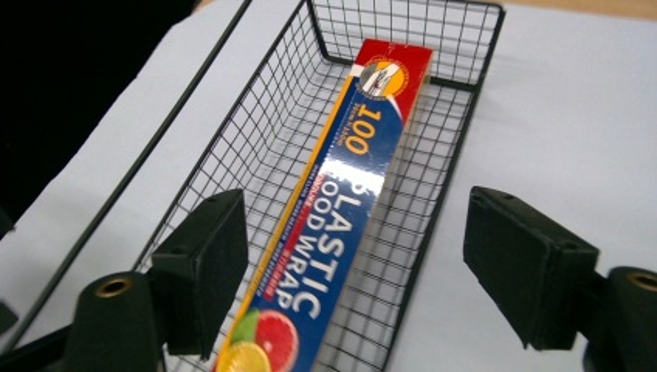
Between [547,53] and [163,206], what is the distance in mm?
360

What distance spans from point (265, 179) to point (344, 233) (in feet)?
0.401

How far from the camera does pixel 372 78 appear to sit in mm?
236

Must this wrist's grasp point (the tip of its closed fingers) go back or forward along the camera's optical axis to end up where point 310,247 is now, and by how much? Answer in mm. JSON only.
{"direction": "forward", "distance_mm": 80}

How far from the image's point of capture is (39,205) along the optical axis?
12.84 inches

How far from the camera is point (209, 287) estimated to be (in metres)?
0.069

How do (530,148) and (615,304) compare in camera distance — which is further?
(530,148)

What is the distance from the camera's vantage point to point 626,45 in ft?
0.899

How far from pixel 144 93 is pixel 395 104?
286mm

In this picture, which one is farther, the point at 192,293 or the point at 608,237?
the point at 608,237

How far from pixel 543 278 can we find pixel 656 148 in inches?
10.09

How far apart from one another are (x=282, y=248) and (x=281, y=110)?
0.164 m

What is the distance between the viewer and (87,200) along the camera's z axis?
318 millimetres

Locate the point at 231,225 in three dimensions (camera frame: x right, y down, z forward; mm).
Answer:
(-23, 10, 82)

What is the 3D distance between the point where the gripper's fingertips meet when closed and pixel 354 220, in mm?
84

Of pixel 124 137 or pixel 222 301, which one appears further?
pixel 124 137

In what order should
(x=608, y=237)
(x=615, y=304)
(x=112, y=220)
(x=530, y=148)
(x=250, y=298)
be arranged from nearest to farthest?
(x=615, y=304) < (x=250, y=298) < (x=608, y=237) < (x=530, y=148) < (x=112, y=220)

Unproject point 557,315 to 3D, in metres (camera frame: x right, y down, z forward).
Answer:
(0.046, 0.026, 0.067)

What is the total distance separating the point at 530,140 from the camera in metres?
0.256

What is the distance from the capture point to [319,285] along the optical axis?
18.3cm

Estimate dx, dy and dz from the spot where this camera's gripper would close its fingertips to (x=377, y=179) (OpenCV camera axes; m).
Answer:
(0.021, -0.011, 0.091)

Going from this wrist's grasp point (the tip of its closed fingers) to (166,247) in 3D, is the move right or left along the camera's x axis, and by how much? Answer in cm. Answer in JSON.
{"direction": "left", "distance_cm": 4.0}

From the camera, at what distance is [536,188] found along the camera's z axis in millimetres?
240

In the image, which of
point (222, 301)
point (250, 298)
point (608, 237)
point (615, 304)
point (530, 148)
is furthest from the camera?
point (530, 148)

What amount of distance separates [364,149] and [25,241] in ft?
1.077

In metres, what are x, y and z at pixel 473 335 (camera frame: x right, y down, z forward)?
(0.092, 0.095, 0.212)

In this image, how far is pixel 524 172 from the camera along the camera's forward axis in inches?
9.72
